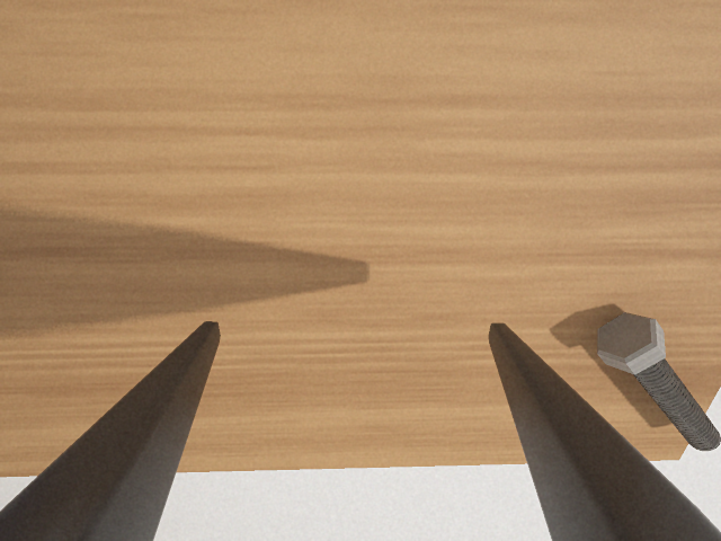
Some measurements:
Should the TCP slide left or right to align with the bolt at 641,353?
right
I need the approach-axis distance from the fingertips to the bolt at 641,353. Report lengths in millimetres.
12 millimetres
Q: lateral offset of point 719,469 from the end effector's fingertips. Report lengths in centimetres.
right: 14 centimetres
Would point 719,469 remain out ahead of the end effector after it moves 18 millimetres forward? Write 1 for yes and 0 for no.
1
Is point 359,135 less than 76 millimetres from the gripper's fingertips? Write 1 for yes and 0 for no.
1
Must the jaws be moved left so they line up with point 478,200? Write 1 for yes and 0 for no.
0
